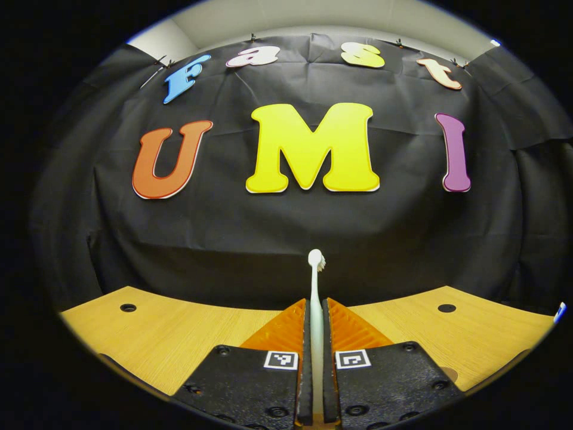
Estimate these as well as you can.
distance from camera to point x=156, y=209?
About 44.7 cm from the camera.
distance from camera to point x=194, y=172?
About 46.6 cm from the camera.
distance from camera to point x=255, y=111?
About 46.7 cm from the camera.
distance from camera to point x=411, y=172?
About 41.4 cm from the camera.
distance from camera to point x=397, y=157?
About 42.4 cm from the camera.
distance from camera to point x=235, y=171?
About 46.5 cm from the camera.
Distance of point x=250, y=224 from the lens?
Roughly 43.9 cm.
